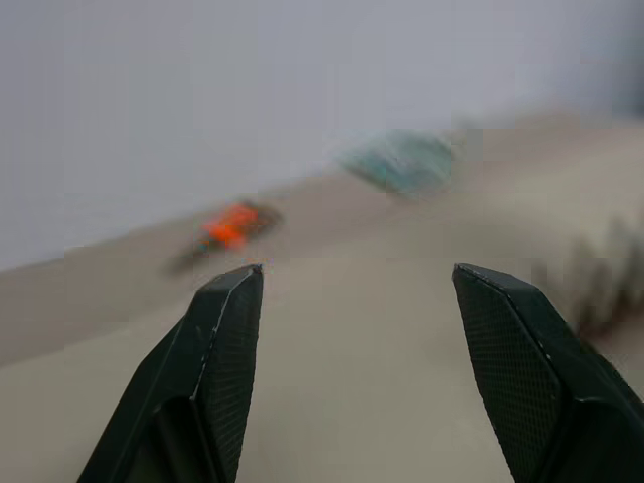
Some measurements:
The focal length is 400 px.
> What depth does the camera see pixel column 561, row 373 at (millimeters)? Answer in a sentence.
Pixel column 561, row 373 appears at a camera distance of 60 millimeters.
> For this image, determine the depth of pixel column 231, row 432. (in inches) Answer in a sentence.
In this image, the depth of pixel column 231, row 432 is roughly 2.8 inches.
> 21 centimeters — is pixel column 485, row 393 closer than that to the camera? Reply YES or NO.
YES.
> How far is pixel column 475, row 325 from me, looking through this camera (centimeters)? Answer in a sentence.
Seen from the camera, pixel column 475, row 325 lies at a depth of 9.2 centimeters.
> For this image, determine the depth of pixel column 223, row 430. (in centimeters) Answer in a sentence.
The depth of pixel column 223, row 430 is 6.7 centimeters.
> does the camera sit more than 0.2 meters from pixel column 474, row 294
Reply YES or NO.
NO.
